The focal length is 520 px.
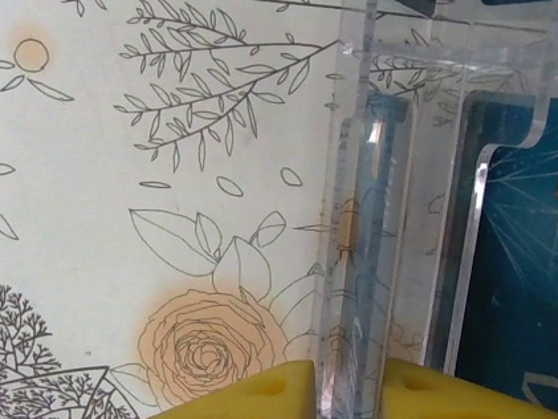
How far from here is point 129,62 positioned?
12.8cm

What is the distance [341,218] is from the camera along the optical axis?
129 mm

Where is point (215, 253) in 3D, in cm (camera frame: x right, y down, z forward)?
(-1.6, 1.1, 13.7)

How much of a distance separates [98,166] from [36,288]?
0.039 meters

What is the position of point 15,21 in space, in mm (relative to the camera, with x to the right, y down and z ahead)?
(-63, -45, 129)

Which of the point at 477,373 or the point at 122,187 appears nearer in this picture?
the point at 477,373

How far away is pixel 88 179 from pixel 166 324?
0.043m

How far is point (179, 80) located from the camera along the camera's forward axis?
127 millimetres

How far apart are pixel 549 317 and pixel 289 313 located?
72 millimetres

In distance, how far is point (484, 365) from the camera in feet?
0.300

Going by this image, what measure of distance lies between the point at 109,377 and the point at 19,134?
6.9cm

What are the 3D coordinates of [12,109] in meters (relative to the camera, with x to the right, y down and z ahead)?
(-0.066, -0.025, 0.135)

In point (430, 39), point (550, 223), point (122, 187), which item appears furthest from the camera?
point (122, 187)

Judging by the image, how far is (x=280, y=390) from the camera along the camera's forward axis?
0.079m

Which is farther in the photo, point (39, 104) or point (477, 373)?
point (39, 104)

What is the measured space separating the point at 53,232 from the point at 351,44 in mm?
90

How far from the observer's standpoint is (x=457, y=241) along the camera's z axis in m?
0.097

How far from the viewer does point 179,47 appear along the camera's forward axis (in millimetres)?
125

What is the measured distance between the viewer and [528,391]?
0.083 metres

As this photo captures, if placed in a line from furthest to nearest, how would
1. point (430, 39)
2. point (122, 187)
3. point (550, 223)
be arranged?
point (122, 187) → point (430, 39) → point (550, 223)

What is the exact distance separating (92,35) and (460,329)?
0.107m

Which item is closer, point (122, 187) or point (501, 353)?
point (501, 353)

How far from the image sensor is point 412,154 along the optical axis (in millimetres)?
120
